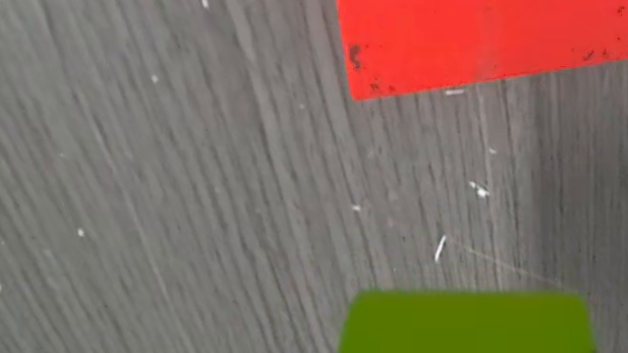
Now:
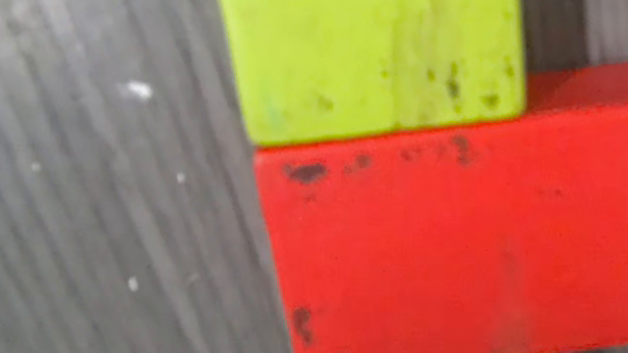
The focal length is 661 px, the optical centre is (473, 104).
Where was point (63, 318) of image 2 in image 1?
[150, 26]
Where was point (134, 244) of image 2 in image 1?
out of view
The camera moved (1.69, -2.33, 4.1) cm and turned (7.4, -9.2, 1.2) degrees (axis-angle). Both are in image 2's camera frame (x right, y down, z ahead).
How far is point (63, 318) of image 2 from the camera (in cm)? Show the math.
Same point in image 1: (150, 26)
Lens distortion: small, but non-square pixels can throw off triangulation
Estimated depth: about 9.1 cm
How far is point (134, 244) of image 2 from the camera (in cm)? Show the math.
Same point in image 1: out of view, so can't triangulate
Estimated depth: about 8.8 cm
